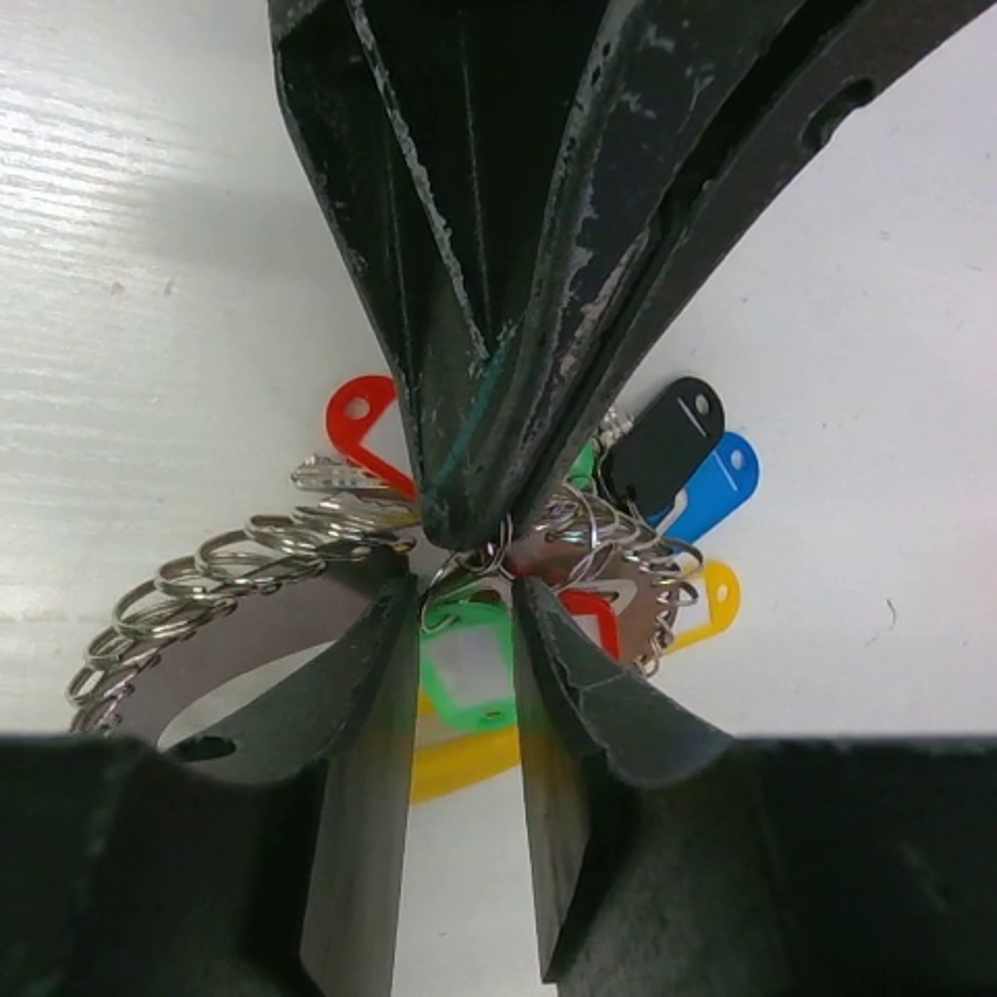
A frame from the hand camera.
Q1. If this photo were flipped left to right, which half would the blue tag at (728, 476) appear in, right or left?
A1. left

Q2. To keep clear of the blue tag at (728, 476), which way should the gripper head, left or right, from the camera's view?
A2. left

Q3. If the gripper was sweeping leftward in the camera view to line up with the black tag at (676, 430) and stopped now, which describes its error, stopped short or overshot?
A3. overshot

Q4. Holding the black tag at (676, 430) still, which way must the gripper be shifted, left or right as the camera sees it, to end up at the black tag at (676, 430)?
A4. right

